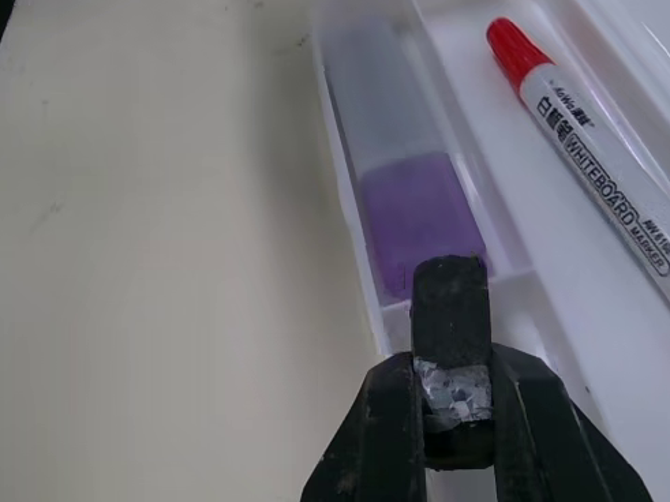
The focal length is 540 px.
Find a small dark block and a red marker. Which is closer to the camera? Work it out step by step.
Small dark block: pixel (450, 314), depth ~ 9.9 cm
Red marker: pixel (612, 187), depth ~ 14.7 cm
Comparison: 9.9 < 14.7
Closer: small dark block
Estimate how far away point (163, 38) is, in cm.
23.3
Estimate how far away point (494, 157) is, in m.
0.170
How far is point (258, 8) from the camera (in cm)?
23.3
